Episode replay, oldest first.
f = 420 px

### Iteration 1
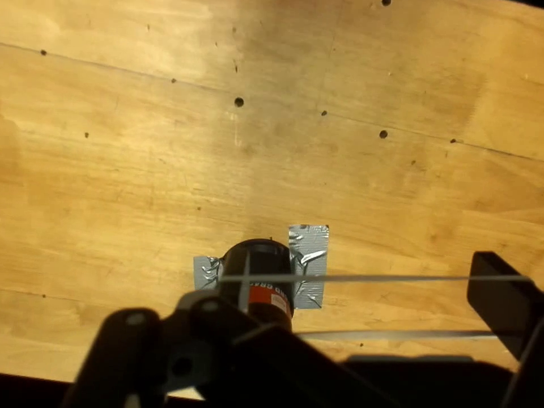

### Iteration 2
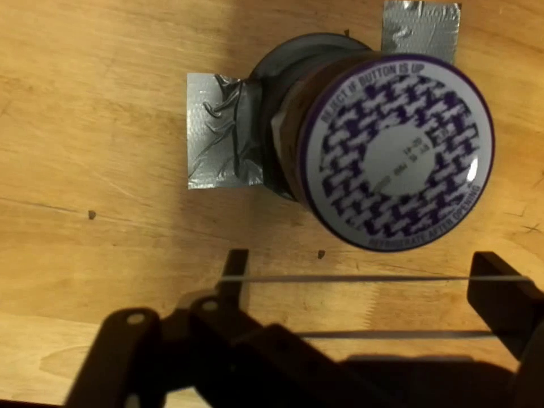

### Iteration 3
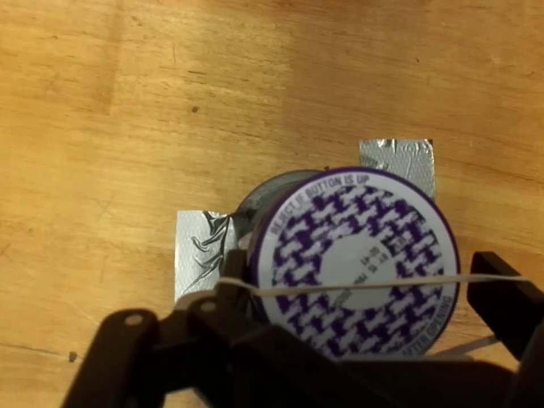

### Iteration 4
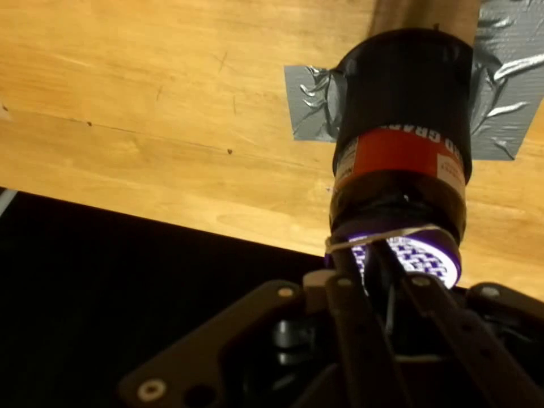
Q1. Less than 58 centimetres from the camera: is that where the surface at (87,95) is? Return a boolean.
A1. true

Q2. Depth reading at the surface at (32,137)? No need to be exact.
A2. approximately 42 centimetres

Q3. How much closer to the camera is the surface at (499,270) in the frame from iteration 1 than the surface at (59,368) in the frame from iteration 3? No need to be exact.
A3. 11 centimetres

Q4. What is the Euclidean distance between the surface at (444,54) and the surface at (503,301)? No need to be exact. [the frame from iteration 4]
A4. approximately 17 centimetres

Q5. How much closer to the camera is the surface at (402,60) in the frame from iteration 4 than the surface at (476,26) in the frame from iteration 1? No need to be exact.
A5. 16 centimetres

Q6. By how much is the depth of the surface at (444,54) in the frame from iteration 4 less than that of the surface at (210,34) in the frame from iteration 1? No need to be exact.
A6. 17 centimetres

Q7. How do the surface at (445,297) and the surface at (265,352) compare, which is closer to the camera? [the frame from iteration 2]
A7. the surface at (265,352)

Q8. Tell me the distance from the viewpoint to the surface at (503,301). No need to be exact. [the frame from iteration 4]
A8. approximately 11 centimetres

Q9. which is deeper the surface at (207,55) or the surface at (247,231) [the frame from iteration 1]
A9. the surface at (247,231)

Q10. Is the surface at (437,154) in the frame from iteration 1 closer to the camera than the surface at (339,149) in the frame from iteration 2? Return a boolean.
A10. false

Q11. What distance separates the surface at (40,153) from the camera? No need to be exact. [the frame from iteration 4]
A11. approximately 44 centimetres

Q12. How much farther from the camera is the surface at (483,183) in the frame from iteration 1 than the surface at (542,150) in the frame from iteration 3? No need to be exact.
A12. 20 centimetres

